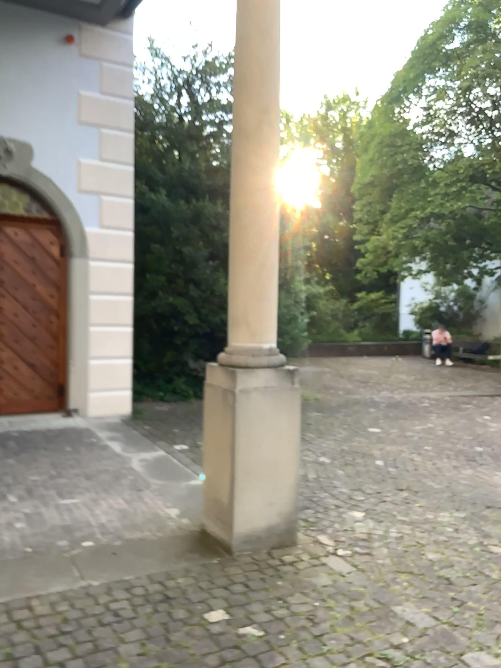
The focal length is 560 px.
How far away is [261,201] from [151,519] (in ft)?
6.40

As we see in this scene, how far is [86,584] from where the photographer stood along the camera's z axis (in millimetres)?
2547

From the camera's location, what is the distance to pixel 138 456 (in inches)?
181

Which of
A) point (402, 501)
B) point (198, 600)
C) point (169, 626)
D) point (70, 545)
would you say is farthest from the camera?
point (402, 501)

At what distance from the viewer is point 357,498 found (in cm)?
403

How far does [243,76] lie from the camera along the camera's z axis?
10.0 ft

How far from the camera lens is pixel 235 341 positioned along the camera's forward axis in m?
3.10

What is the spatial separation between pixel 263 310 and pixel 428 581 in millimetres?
1607

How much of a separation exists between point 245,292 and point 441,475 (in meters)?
2.79

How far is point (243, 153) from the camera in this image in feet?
9.94

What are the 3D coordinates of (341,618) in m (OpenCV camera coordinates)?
(0.39, 1.24, 2.39)

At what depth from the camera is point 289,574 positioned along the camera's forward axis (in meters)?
2.76

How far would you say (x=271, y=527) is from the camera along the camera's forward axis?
3.11 metres

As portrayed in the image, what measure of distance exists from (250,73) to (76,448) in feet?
10.6

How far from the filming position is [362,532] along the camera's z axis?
3.39m

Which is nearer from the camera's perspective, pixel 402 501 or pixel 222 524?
pixel 222 524

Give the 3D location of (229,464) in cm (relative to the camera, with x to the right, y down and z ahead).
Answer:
(-10, 73, 298)

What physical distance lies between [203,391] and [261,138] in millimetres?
1413

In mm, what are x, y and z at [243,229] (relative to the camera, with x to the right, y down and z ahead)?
(-36, -522, 3027)

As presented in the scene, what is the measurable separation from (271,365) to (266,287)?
43 centimetres

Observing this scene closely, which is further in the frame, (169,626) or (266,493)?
(266,493)

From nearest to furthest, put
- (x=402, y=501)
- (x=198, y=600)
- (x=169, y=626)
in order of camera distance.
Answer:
(x=169, y=626), (x=198, y=600), (x=402, y=501)
